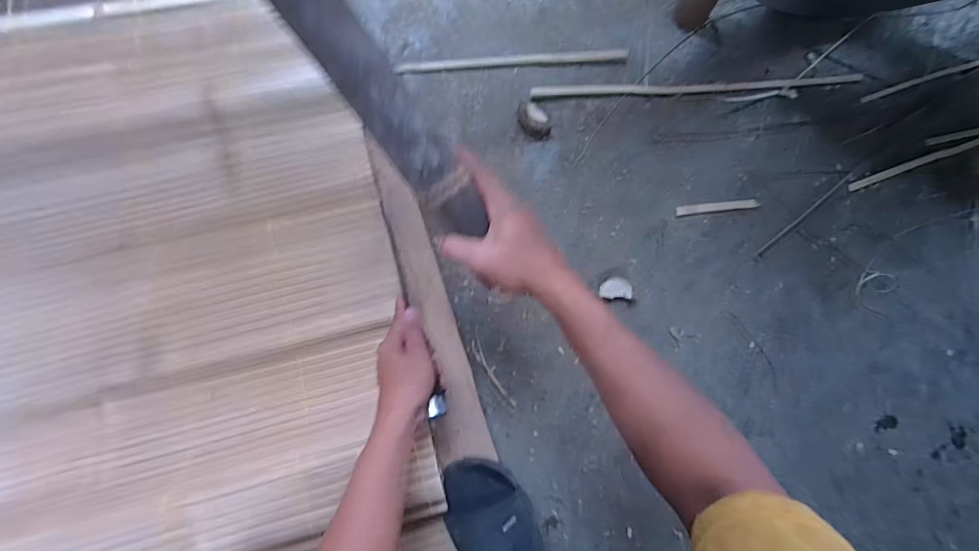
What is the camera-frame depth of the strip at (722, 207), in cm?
72.4
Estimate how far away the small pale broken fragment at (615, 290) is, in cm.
68.2
